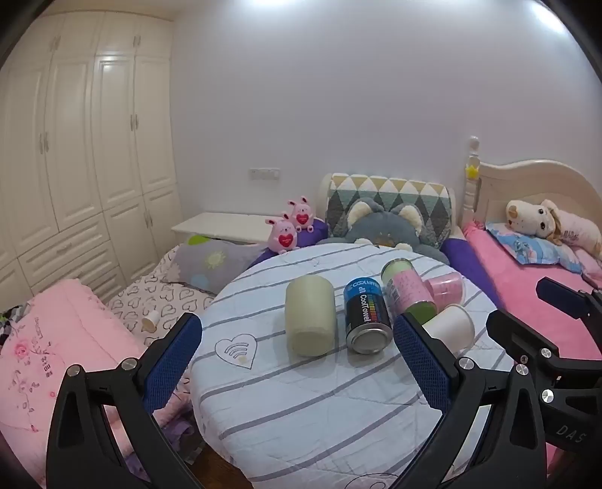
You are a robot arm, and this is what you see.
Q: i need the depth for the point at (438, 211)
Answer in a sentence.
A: The depth is 97 centimetres.
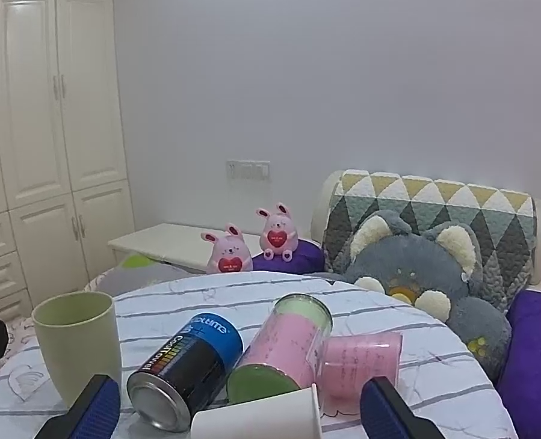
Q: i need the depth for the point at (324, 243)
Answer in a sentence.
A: The depth is 117 centimetres.
